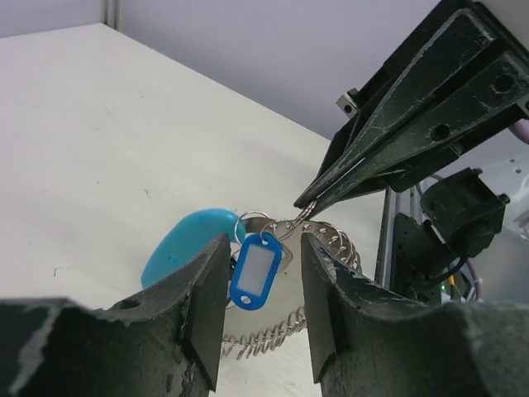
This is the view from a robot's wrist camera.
Side to side, the width of the blue segment @ 258,301 is about 2.2 centimetres.
